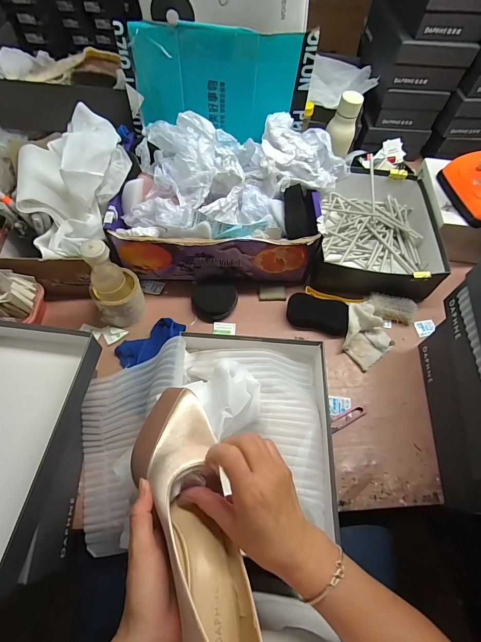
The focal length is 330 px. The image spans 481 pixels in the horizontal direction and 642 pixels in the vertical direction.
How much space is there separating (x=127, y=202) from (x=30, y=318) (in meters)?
0.28

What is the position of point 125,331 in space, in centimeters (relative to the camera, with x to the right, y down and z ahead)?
(-22.6, 2.0, 64.8)

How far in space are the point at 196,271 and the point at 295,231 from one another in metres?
0.22

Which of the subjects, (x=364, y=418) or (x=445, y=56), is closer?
(x=364, y=418)

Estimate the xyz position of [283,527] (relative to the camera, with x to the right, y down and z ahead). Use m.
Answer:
(0.038, 0.184, 0.293)

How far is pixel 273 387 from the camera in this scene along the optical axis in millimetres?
509

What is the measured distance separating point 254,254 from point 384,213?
385 millimetres

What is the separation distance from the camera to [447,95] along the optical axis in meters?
0.81

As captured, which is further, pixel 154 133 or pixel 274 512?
pixel 154 133

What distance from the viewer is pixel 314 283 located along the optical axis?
721mm

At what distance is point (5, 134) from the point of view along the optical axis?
72.1cm

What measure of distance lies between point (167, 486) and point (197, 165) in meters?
0.52

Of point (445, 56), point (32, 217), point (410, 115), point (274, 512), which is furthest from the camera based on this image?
point (410, 115)

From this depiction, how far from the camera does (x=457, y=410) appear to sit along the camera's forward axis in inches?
19.15

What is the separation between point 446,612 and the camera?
68.0cm

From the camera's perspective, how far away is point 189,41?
0.58m

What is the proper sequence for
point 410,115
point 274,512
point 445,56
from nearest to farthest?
point 274,512, point 445,56, point 410,115

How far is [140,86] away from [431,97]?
0.70 metres

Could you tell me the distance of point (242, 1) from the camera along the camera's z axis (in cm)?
53.6

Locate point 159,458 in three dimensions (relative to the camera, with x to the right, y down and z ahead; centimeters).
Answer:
(-8.0, 13.4, 32.1)

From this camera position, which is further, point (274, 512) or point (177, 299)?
point (177, 299)

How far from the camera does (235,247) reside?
0.61 metres

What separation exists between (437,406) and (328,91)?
80.9cm
